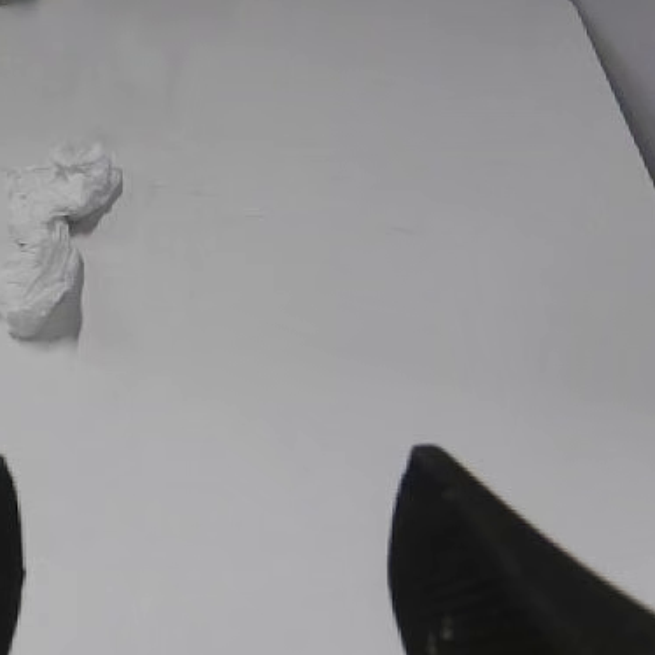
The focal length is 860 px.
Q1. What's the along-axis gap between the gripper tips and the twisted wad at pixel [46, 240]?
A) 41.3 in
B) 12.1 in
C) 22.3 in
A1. B

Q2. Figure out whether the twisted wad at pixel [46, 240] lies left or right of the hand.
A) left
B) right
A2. A

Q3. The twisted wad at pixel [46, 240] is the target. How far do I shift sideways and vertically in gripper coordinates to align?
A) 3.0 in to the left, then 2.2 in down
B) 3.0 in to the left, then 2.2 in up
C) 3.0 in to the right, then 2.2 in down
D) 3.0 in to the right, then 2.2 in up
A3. A

